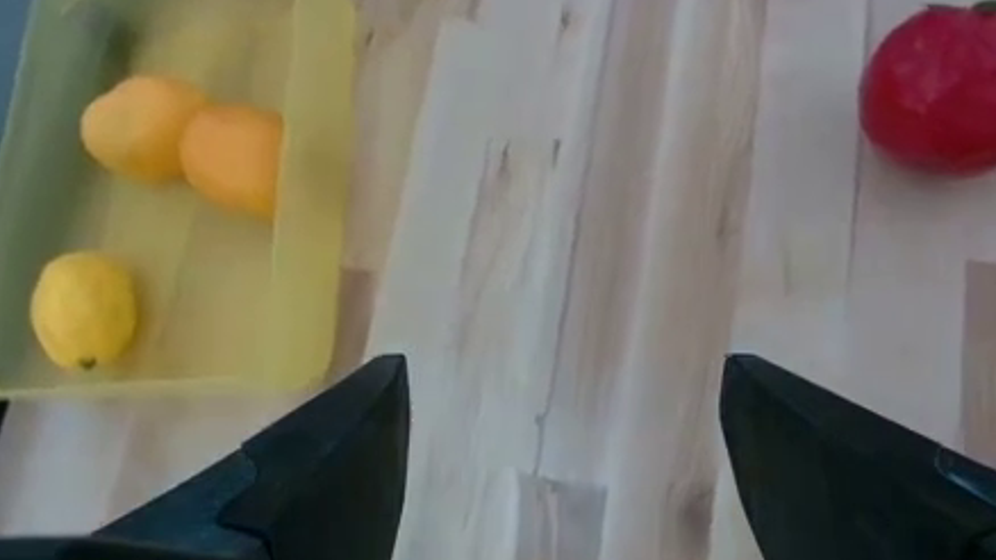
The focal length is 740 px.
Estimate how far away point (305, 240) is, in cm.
35.6
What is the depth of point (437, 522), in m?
0.335
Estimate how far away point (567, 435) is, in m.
0.328
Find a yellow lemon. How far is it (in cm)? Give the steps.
Location: (85, 299)
Opposite edges: (84, 253), (84, 369)
Size in pixels = 369 - 253 = 116 px
Actual size ≈ 6.3 cm
Distance = focal length · actual size / size in pixels = 740 · 6.3 / 116 = 40.2 cm
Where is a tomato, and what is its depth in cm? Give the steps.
Location: (958, 78)
Opposite edges: (957, 7), (957, 174)
Size in pixels = 174 - 7 = 167 px
Actual size ≈ 6.0 cm
Distance = focal length · actual size / size in pixels = 740 · 6.0 / 167 = 26.6 cm
